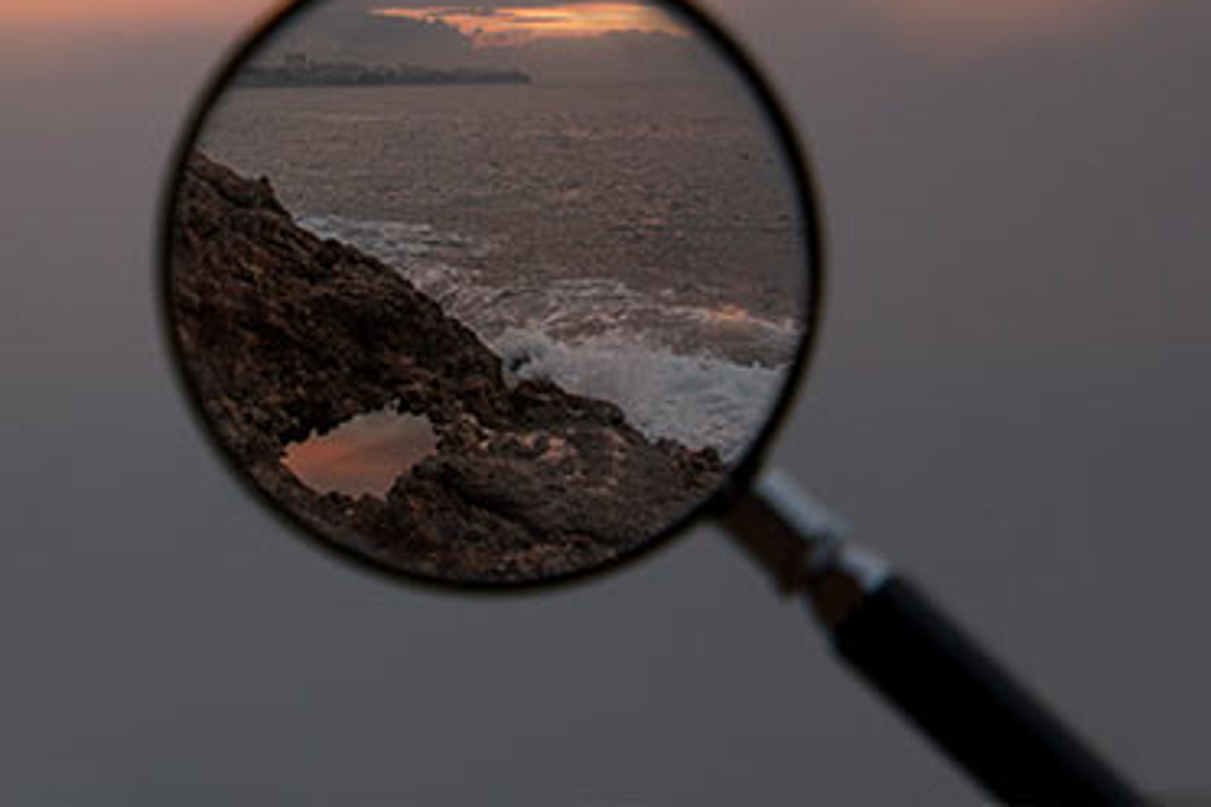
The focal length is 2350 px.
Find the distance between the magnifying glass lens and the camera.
Approximately 29.2 centimetres.

